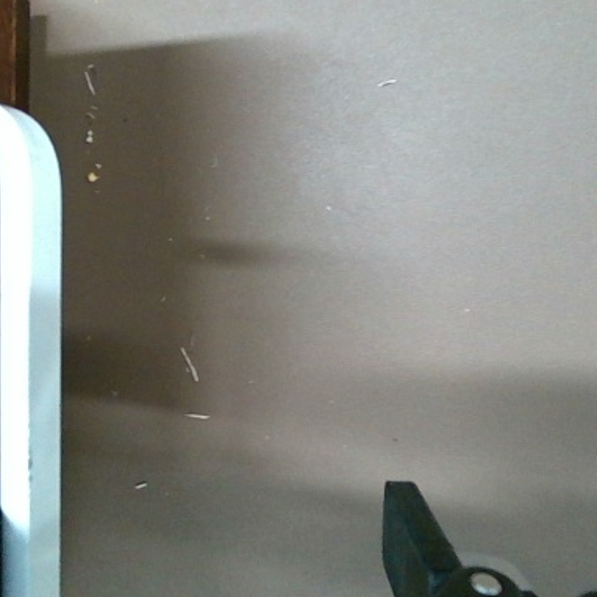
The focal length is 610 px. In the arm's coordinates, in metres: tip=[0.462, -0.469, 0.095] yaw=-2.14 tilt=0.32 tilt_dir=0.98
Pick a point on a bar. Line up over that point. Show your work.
Bar: at (32, 352)
Where the gripper would land: (299, 389)
Gap right in the image ≈ -0.022 m
Gap up in the image ≈ 0.048 m
Image right, in the arm's axes = (cos(yaw), sin(yaw)) = (cos(-2.14), sin(-2.14)) = (-0.539, -0.842)
Image up, in the arm's axes = (-sin(yaw), cos(yaw)) = (0.842, -0.539)
Move = gap right × image right + gap up × image up = -0.022 × (-0.539, -0.842) + 0.048 × (0.842, -0.539) = (0.052, -0.007) m
New position = tip + move = (0.462, -0.469) + (0.052, -0.007) = (0.514, -0.476) m
Distance to move = √(0.052² + (-0.007)²) = 0.052 m
Lined up before moving (within 0.02 m)? 0.052 ≥ 0.02, so no
